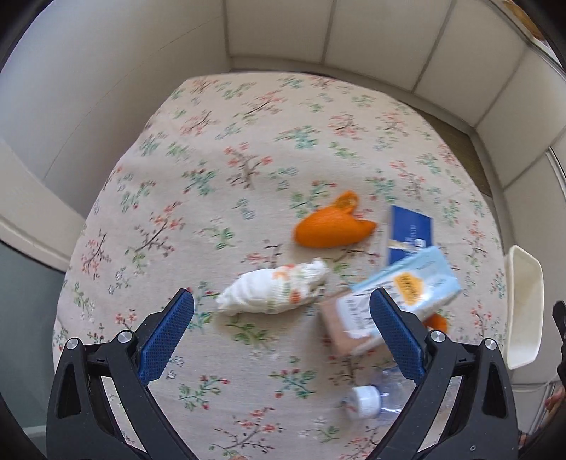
width of the white tissue more than 0.073m? Reply YES or NO. NO
If the white tissue stays put, which way does the blue box at (x=411, y=229) go to reach it, right or left? left
